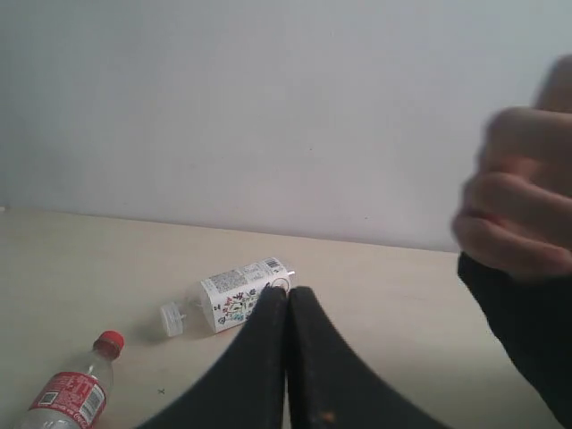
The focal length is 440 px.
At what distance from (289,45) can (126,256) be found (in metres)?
0.464

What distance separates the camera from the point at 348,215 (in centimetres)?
78.4

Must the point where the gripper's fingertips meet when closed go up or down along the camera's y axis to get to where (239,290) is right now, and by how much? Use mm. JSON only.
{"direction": "down", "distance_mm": 88}

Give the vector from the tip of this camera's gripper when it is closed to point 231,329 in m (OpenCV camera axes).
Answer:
(-0.072, 0.143, 0.468)

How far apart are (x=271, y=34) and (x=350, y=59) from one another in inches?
5.09

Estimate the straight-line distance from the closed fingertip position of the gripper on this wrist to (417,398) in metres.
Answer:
0.414

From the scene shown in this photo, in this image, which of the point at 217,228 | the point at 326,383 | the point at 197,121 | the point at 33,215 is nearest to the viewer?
the point at 326,383

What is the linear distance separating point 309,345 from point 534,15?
633 millimetres

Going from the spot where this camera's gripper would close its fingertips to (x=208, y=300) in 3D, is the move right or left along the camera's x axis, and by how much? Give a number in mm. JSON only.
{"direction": "left", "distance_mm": 98}

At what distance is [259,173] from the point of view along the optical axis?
80.6 cm

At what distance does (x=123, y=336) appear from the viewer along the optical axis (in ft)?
1.946

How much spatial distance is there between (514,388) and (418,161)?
349 mm

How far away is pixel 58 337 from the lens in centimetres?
60.0

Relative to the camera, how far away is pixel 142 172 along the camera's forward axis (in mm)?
887

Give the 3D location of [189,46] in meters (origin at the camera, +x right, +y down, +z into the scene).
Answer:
(-0.158, -0.249, 0.735)

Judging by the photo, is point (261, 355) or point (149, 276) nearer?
point (261, 355)

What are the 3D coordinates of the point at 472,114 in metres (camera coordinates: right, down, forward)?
(0.274, -0.120, 0.647)

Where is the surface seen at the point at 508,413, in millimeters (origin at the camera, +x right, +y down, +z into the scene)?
(223, 216, 443)

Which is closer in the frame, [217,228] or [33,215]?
[217,228]

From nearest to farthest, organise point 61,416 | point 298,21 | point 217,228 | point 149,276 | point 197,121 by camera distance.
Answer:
point 61,416 → point 298,21 → point 149,276 → point 197,121 → point 217,228

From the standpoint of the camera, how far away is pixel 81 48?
80.2cm

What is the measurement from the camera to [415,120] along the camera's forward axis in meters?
0.675

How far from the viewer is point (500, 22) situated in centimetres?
58.4

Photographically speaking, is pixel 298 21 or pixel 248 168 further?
pixel 248 168

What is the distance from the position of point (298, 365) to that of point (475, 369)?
1.609 feet

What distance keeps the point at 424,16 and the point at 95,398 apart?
1.997ft

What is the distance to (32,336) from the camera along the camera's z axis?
23.84 inches
